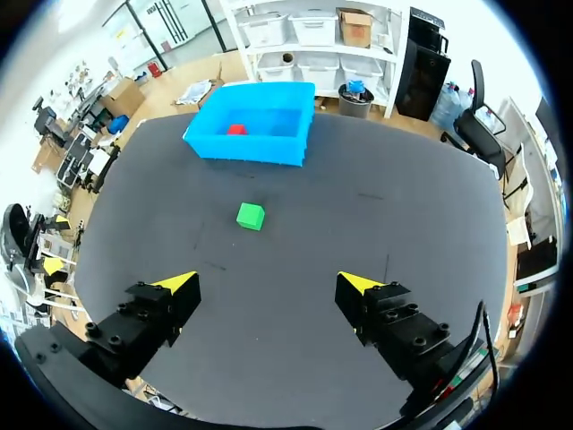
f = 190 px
Side to side, the width of the green cube seen at (252, 214) is about 0.036 m.
As for the green cube seen at (252, 214) and the blue plastic box seen at (275, 111), the farther away is the blue plastic box.
